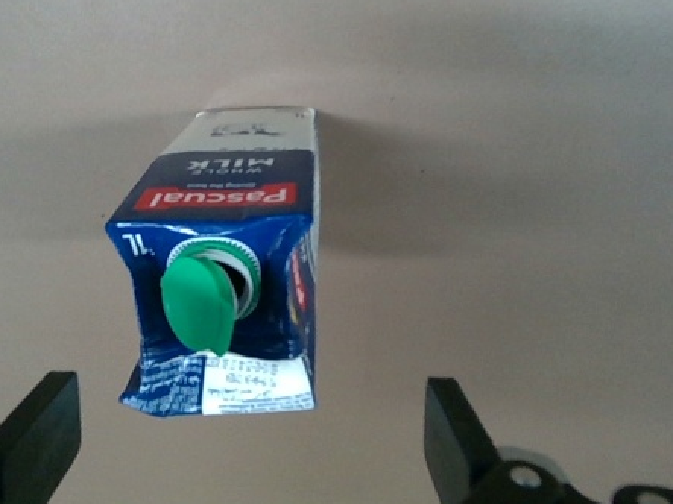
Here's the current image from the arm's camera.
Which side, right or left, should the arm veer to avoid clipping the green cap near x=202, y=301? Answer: right
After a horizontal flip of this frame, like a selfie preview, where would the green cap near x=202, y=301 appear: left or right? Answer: right
